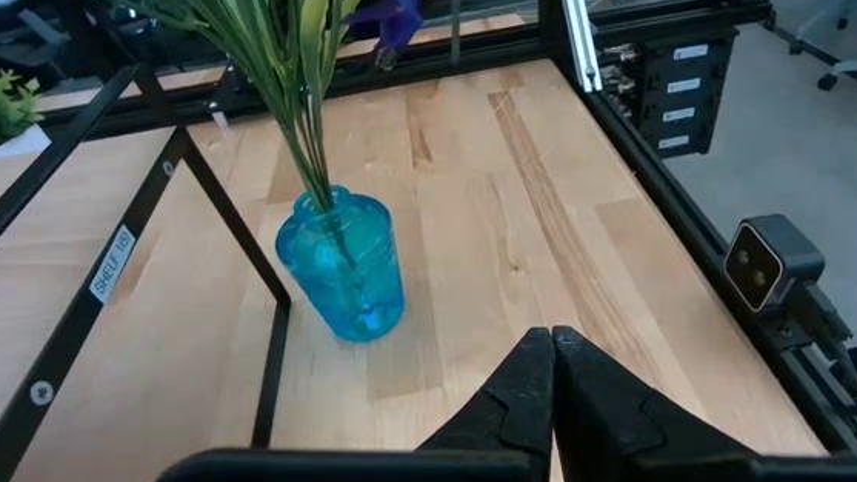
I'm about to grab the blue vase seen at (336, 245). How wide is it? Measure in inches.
Around 2.5 in.

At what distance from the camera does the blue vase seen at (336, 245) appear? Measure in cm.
Around 28.8 cm.

